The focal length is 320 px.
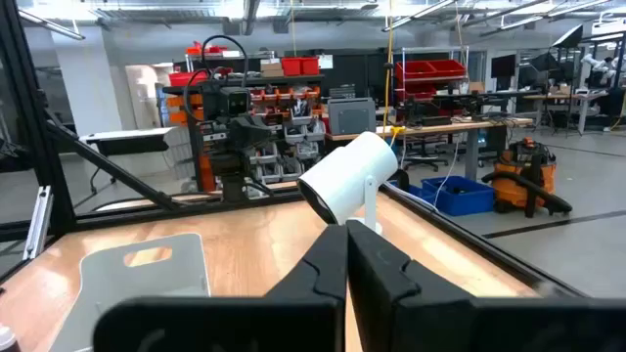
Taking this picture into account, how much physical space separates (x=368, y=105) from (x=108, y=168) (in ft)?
6.221

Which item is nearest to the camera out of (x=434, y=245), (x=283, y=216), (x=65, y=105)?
(x=434, y=245)

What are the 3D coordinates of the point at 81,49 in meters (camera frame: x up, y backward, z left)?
(1.801, -4.444, 3.287)

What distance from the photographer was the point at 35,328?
0.384 metres

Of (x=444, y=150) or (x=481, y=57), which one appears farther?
(x=481, y=57)

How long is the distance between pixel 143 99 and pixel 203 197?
15.394 ft

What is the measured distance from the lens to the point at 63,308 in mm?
419

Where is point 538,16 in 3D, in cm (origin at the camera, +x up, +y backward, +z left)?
(240.3, -470.5, -333.3)

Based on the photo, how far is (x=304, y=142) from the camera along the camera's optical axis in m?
2.258

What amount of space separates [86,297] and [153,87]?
5094 mm

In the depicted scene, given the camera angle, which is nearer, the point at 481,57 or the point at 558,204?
the point at 558,204

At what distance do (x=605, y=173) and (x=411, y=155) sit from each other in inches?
77.07

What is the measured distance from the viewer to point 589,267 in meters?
1.766

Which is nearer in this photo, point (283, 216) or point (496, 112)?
point (283, 216)

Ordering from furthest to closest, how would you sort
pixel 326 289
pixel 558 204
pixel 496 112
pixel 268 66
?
pixel 496 112, pixel 558 204, pixel 268 66, pixel 326 289

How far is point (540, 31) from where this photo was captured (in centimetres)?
494.7

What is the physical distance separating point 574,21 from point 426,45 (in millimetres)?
2348

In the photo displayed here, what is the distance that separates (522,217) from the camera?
2453 mm

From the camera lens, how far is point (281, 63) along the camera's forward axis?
7.052 feet

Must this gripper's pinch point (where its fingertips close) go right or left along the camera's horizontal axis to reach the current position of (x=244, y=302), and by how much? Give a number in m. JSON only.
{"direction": "left", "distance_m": 0.018}

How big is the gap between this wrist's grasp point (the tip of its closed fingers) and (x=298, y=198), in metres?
0.669

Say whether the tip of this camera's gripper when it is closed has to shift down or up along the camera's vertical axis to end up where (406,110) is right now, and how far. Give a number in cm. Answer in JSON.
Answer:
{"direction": "up", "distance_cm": 56.5}

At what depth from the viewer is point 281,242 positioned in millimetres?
565

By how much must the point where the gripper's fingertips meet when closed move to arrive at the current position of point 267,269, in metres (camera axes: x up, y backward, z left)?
(-0.121, -0.371, 0.082)

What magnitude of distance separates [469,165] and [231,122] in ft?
9.076

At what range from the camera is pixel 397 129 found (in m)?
2.247

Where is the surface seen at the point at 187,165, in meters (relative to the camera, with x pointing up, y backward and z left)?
(0.094, -2.606, 1.046)
